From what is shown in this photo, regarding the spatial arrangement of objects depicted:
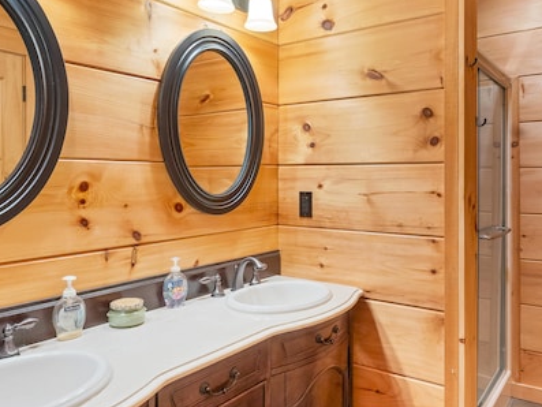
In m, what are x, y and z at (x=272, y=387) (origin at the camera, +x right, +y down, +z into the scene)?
(0.01, 0.51, 1.33)

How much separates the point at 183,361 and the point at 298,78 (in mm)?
1234

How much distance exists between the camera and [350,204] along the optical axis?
1.77m

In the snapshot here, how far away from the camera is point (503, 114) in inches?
93.9

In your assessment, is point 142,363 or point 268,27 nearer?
point 142,363

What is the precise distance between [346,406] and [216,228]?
2.61ft

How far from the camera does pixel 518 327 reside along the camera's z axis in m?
2.51

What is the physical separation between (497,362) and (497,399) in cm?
22

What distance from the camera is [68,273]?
136 cm

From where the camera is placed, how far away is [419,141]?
1.58 metres

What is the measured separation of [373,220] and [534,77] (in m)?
1.48

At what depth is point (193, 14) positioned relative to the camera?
5.35 ft

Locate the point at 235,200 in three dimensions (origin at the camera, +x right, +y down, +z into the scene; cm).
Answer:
(-13, -2, 179)

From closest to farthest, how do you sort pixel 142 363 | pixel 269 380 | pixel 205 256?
pixel 142 363 < pixel 269 380 < pixel 205 256

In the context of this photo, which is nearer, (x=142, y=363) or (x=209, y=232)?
(x=142, y=363)

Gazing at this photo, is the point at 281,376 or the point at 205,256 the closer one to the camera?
the point at 281,376

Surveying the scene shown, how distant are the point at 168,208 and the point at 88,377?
2.06 ft

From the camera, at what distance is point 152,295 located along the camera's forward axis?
1.54m

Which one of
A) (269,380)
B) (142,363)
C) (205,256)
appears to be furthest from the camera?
(205,256)

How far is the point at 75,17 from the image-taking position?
133 centimetres

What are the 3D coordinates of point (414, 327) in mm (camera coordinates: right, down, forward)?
(514, 440, 1617)

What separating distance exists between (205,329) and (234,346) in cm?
15

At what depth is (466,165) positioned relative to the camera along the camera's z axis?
1519 millimetres
